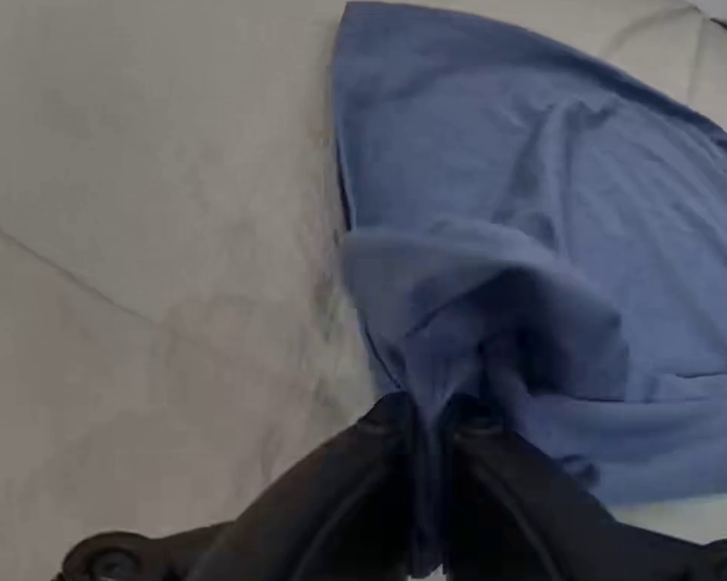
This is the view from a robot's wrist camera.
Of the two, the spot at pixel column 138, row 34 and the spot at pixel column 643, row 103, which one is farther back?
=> The spot at pixel column 643, row 103.
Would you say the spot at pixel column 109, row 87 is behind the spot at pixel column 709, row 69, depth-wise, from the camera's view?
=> No.
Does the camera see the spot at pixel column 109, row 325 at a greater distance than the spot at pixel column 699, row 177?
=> No.
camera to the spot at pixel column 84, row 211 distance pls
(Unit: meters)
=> Roughly 0.163m.
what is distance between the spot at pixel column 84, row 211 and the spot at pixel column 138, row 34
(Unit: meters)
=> Roughly 0.135m.
